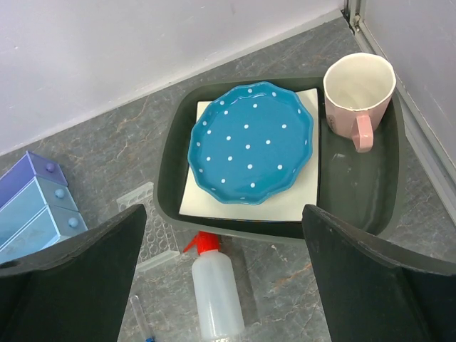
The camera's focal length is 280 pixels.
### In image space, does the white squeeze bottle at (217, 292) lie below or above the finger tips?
below

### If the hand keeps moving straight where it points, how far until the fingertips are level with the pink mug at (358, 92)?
0.245 m

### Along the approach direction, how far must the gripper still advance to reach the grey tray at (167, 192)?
0.192 m

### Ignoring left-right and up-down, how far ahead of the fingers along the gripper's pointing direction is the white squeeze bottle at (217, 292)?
0.037 m

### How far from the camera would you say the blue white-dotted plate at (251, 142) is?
0.430 m

